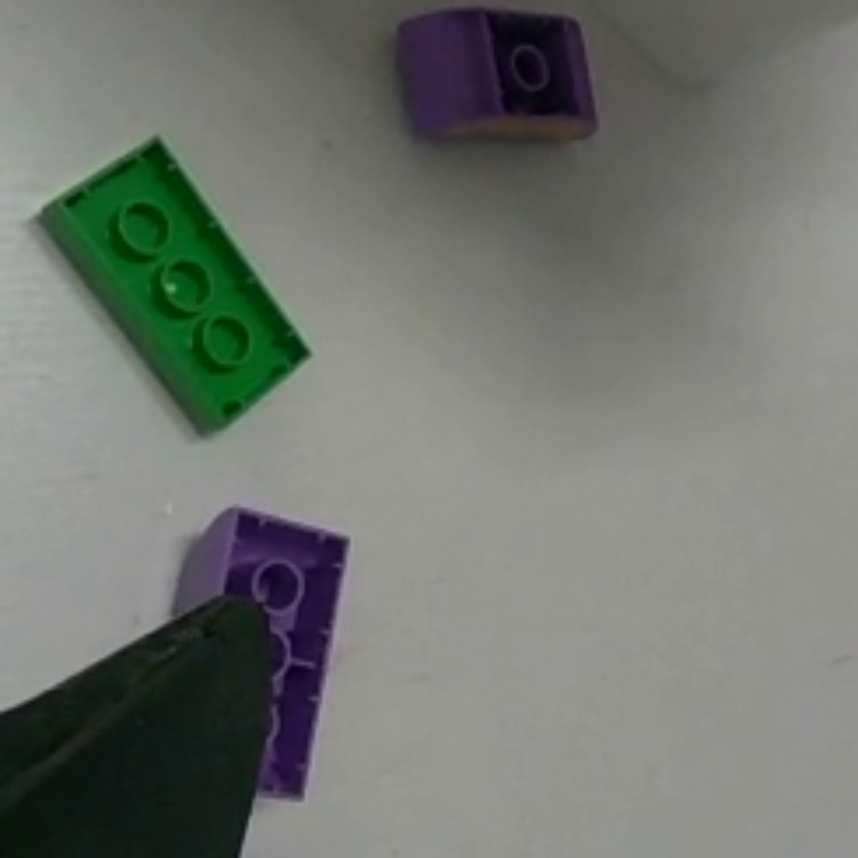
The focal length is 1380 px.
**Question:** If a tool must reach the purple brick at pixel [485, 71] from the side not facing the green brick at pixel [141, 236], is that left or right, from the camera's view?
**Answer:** right

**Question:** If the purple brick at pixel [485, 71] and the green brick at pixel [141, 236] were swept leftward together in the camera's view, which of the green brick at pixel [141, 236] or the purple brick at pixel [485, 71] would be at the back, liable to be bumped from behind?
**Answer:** the purple brick

